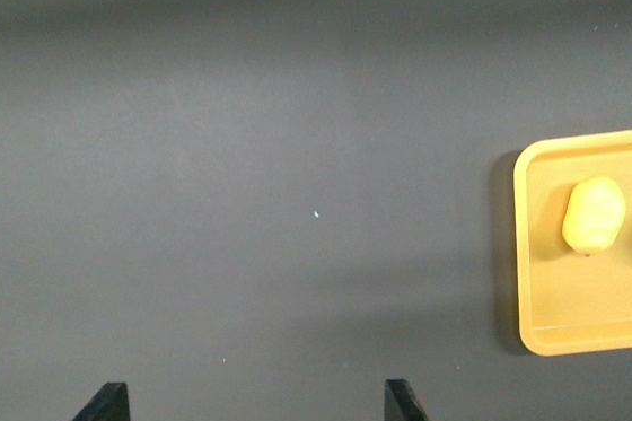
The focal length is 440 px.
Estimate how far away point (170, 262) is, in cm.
55.9
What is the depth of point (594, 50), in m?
0.51
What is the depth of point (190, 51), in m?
0.52
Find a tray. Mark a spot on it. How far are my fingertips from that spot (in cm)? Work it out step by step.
Where the fingertips would meet: pixel (258, 409), depth ≈ 16.4 cm
Tray: pixel (579, 301), depth ≈ 55.3 cm
Forward = object depth − fingertip depth = 55.3 − 16.4 = 38.9 cm
Right of the fingertips ≈ 38.5 cm
Down from the fingertips ≈ 1.1 cm
Distance = √(forward² + right² + down²) = √(38.9² + 38.5² + 1.1²) = 54.7 cm
